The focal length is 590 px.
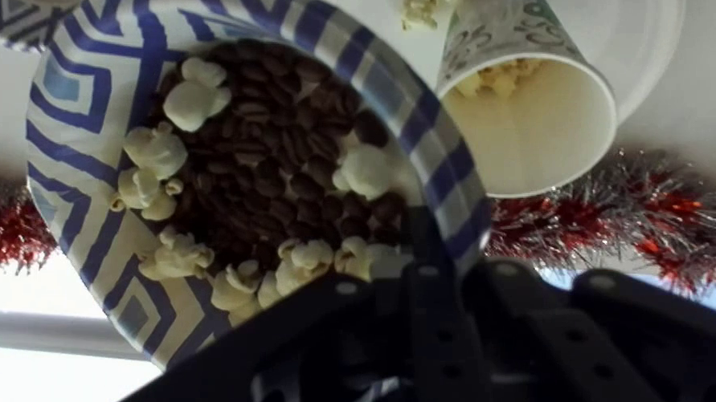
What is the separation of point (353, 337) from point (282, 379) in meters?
0.023

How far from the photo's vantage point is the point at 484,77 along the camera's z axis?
357mm

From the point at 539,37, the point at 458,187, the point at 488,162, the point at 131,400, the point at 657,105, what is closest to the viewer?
the point at 131,400

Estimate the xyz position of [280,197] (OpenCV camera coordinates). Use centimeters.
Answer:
(-2.5, -0.1, 18.8)

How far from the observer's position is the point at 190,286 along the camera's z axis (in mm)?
209

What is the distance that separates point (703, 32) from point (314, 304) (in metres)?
0.356

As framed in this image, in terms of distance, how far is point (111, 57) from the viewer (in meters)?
0.166

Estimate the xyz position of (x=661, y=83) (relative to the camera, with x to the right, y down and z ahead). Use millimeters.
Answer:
(199, -78, 396)

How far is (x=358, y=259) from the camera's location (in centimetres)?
17.7

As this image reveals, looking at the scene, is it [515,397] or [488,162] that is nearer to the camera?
[515,397]

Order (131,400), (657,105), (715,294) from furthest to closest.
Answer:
1. (715,294)
2. (657,105)
3. (131,400)

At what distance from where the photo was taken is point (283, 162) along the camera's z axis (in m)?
0.182

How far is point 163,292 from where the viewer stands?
0.682ft

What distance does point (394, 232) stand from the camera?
17.5cm

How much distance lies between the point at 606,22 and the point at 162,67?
286 mm

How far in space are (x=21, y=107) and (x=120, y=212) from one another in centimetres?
31.8

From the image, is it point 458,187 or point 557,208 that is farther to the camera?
point 557,208

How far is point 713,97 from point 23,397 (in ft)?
2.328

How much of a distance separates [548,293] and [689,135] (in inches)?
14.26

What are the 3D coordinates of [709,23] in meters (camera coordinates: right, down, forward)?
(0.211, -0.107, 0.363)

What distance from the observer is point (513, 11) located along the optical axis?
0.983 feet

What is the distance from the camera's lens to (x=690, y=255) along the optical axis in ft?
1.538
